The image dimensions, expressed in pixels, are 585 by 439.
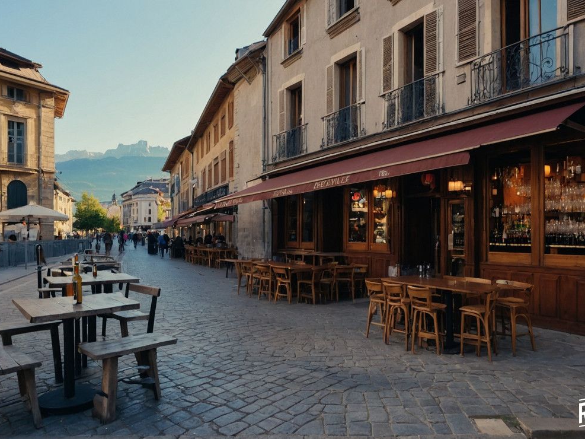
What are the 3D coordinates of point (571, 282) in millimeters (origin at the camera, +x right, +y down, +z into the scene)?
(4051, 908, 6545)

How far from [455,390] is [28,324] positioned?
13.8ft

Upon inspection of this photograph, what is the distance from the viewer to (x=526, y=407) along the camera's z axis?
381cm

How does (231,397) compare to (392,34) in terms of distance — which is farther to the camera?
(392,34)

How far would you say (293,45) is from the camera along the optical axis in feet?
47.5

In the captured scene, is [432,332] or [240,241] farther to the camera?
[240,241]

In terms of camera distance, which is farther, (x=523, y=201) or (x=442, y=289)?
(x=523, y=201)

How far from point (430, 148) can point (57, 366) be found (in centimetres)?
643

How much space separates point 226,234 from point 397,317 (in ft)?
57.0

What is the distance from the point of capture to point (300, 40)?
1388 centimetres

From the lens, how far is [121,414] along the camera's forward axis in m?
3.65

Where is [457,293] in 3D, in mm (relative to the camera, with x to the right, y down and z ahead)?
(2324, 1050, 6322)

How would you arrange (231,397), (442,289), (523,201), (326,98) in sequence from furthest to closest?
1. (326,98)
2. (523,201)
3. (442,289)
4. (231,397)

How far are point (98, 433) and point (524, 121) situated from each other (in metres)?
6.56

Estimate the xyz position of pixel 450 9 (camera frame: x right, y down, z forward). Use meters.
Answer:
(3.08, -4.10, 8.75)

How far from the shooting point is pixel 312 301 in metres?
9.48

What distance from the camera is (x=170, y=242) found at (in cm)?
3337

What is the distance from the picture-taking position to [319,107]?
42.0 feet

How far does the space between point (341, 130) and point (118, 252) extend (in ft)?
95.3

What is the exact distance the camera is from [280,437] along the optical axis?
3266mm

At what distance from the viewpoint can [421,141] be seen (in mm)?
8825

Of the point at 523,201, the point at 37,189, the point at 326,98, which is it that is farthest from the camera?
the point at 37,189

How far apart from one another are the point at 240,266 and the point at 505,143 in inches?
263
